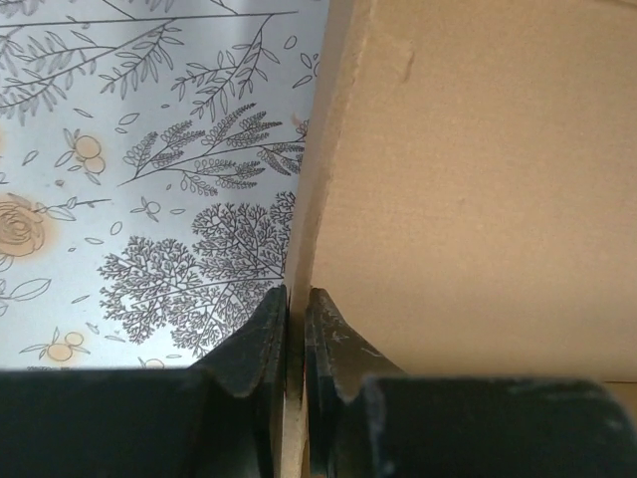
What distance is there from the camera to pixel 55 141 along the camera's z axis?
0.580 ft

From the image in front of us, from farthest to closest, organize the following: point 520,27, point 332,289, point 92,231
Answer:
1. point 92,231
2. point 332,289
3. point 520,27

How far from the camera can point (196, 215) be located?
19.8 centimetres

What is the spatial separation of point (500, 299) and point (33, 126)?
210 mm

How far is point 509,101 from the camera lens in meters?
0.151

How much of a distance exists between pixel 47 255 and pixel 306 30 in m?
0.153

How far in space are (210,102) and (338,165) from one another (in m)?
0.070

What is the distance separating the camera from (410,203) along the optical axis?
0.161 m

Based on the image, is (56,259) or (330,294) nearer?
(330,294)

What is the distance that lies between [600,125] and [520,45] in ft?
0.153

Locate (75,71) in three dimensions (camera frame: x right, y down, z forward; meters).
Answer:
(-0.098, -0.068, 0.169)

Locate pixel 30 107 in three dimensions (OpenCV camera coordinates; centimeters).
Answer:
(-11.8, -5.4, 17.1)

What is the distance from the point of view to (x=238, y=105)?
0.184 metres

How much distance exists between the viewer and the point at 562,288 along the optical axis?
0.188 metres

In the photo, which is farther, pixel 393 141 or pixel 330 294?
pixel 330 294

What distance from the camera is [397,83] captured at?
14.4 cm

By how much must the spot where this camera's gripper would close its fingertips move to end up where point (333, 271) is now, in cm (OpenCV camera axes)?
(1.2, -0.8, 1.9)

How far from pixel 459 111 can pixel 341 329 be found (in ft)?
0.303

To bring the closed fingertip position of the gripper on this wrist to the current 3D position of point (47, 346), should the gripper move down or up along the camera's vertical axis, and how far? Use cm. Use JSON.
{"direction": "down", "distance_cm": 3.3}

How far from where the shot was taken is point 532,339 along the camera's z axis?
19.8 centimetres

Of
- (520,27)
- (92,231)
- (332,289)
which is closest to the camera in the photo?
(520,27)

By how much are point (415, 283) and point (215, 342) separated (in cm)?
11.1

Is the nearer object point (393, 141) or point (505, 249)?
point (393, 141)

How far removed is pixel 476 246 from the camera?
173 mm

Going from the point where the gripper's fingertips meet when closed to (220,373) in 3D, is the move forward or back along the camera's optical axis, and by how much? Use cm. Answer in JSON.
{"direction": "back", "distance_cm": 7.6}

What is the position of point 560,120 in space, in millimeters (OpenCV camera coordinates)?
(88, -43, 157)

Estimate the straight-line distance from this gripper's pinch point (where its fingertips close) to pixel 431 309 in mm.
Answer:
64
